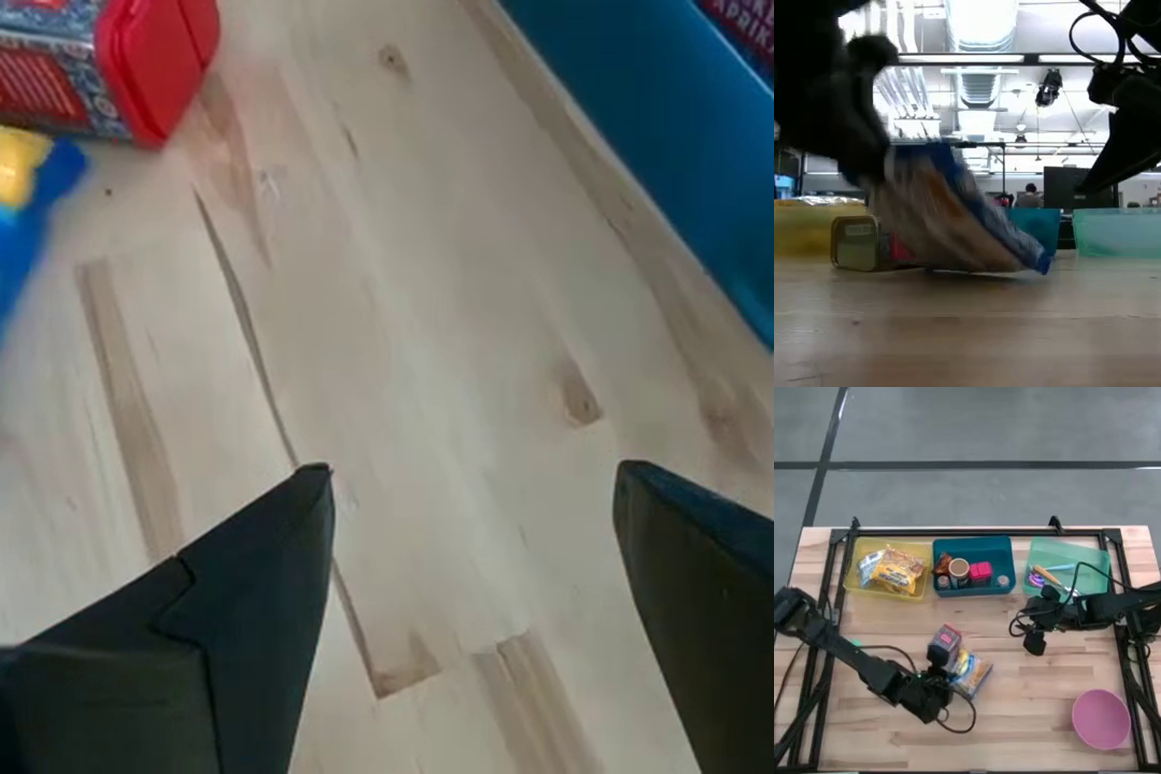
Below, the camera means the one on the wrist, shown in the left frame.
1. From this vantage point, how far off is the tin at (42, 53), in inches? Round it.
Roughly 8 inches.
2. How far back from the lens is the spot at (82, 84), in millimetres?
Close to 219 millimetres.
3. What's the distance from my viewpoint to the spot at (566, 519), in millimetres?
I'd estimate 188 millimetres.
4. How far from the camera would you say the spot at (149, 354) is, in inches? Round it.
8 inches.
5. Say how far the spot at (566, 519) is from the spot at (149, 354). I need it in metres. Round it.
I'd say 0.13 metres.
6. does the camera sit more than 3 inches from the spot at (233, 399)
Yep.
